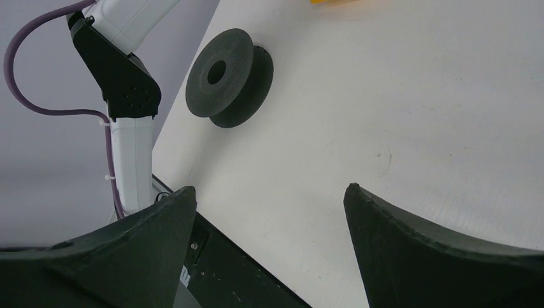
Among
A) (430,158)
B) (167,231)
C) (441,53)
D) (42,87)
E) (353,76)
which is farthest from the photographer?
(42,87)

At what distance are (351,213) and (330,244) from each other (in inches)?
11.04

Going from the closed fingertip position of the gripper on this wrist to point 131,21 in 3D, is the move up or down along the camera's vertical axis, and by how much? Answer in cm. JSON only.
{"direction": "up", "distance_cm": 17.1}

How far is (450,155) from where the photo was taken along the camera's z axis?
0.332 meters

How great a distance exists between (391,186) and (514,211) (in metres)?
0.127

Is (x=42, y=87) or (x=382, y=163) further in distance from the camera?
(x=42, y=87)

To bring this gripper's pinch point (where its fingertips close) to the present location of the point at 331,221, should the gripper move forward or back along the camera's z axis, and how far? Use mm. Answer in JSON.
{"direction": "forward", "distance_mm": 251}

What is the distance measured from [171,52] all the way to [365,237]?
0.802m

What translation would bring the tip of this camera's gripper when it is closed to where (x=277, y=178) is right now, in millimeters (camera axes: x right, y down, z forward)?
(15, 27, 334)

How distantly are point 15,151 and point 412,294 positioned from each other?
0.843 meters

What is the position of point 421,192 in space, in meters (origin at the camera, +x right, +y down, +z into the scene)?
(0.191, 0.050, 0.340)

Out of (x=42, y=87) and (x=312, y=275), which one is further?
(x=42, y=87)

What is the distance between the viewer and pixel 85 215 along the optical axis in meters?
0.785

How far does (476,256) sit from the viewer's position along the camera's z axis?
0.054 meters

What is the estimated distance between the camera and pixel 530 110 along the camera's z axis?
297 mm

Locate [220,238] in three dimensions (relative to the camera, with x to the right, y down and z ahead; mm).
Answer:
(-95, 165, 524)

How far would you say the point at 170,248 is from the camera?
0.109 metres

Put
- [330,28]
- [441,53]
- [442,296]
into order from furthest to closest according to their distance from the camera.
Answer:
[330,28] → [441,53] → [442,296]

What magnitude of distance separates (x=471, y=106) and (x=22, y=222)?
980mm

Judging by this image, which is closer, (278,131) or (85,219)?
(278,131)

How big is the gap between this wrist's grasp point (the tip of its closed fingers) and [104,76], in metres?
0.282

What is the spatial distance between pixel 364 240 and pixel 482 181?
27.7 centimetres

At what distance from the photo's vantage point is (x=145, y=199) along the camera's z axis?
1.555ft

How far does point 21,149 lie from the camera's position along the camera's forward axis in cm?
63.9

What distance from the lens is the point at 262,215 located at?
47.9cm

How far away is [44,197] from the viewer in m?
0.703

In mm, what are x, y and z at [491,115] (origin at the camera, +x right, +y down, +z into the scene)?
(263, -43, 318)
